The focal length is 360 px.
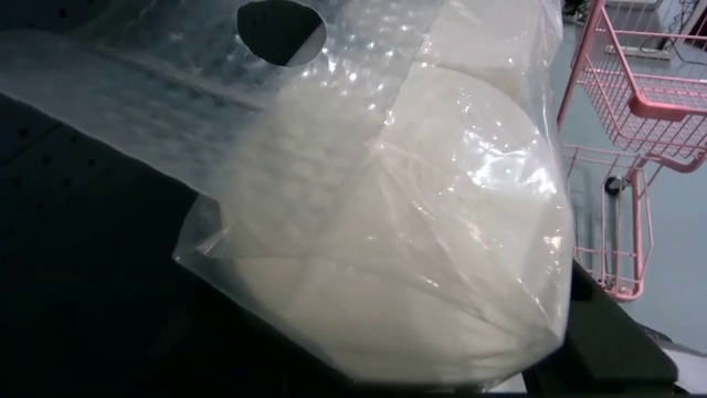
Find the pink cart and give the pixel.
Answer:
(641, 122)

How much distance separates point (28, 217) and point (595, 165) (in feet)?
5.747

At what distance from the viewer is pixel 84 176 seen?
296 mm

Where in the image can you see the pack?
(409, 221)

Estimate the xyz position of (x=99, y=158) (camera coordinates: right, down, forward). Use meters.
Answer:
(-0.214, -0.040, 0.306)

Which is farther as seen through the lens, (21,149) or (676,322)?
(676,322)

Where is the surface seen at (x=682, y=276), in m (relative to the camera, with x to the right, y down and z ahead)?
(1.034, 0.220, 1.148)

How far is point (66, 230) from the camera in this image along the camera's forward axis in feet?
0.909

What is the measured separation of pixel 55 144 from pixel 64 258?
86 millimetres

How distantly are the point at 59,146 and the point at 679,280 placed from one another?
1.543 meters

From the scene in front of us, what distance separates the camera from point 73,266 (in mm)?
263

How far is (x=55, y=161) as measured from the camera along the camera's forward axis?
0.274 metres

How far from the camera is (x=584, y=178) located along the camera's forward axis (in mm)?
1465

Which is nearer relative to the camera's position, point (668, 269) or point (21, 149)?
point (21, 149)

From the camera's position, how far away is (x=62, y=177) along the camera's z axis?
0.281m

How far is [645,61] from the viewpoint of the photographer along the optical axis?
1.988 m

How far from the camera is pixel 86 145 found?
293mm
